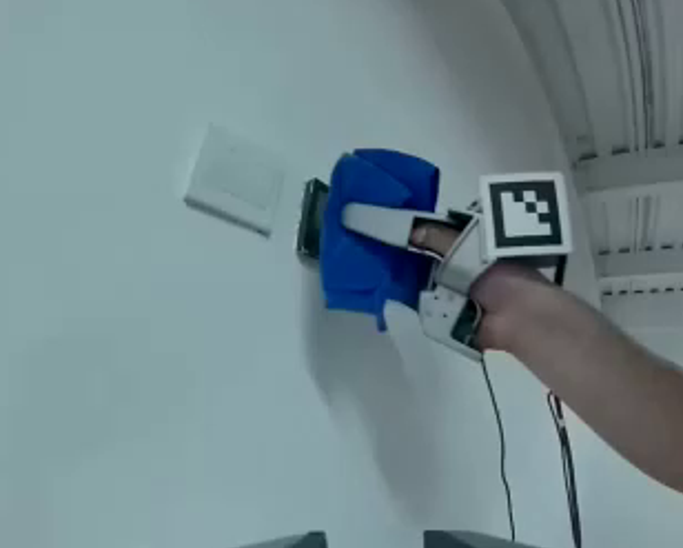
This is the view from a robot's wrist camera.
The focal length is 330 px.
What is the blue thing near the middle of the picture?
It is a folded blue cloth.
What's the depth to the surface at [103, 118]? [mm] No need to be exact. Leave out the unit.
254
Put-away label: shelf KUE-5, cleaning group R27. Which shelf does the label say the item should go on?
The label says it should go on shelf KUE-5.
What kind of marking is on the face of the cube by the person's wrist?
It has a black and white square pattern, like a printed tracking marker.
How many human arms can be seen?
One.
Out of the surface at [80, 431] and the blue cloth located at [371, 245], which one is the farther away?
blue cloth located at [371, 245]
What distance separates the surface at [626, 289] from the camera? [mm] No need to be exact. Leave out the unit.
2311
